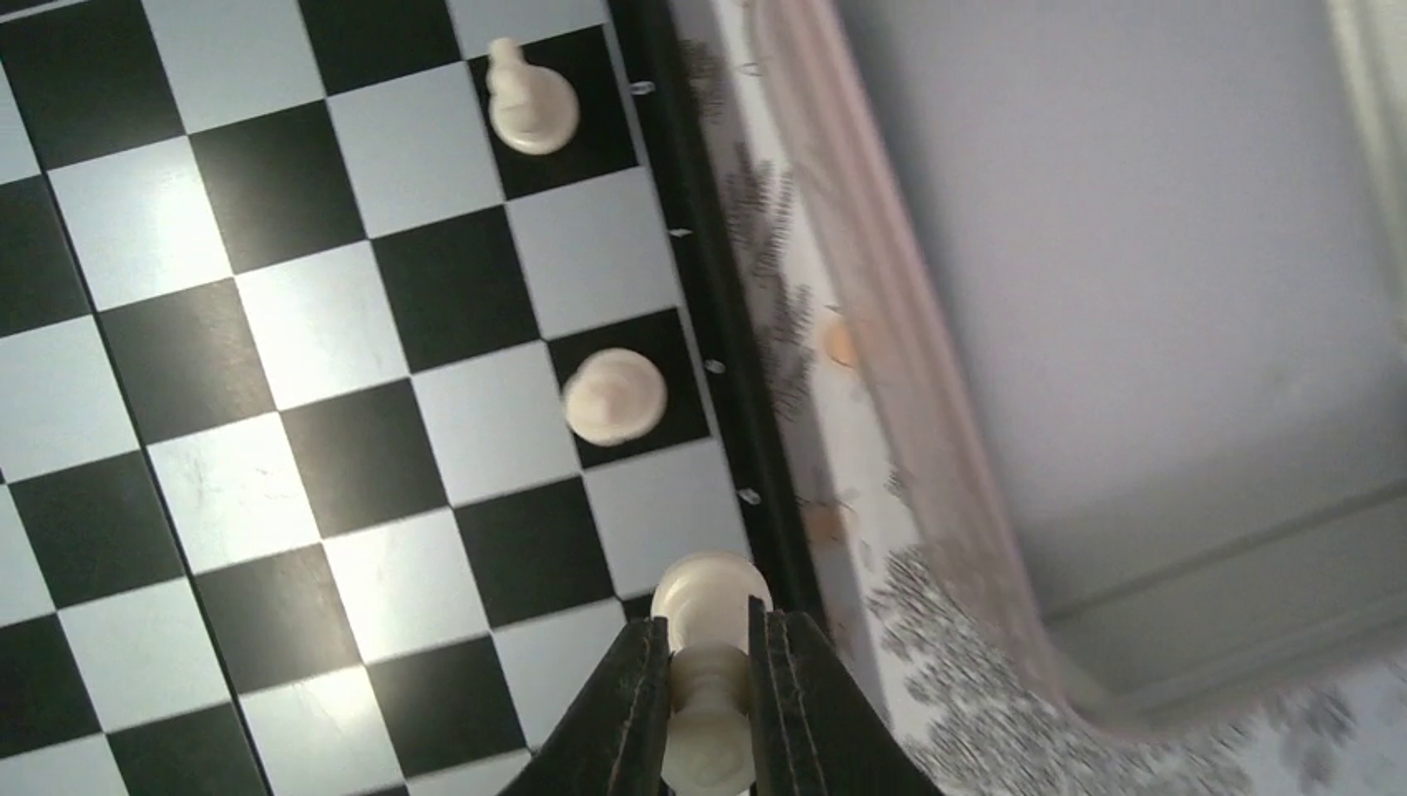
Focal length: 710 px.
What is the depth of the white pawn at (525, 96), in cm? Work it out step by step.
Real span ≈ 1.7 cm
Endpoints: (499, 134), (546, 68)
Apparent span = √((546 − 499)² + (134 − 68)²) = 81 px
Distance = focal length × real span / apparent span = 710 × 1.7 / 81 = 14.9 cm
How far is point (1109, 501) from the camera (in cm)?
18.6
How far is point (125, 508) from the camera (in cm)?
16.3
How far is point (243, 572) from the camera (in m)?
0.17
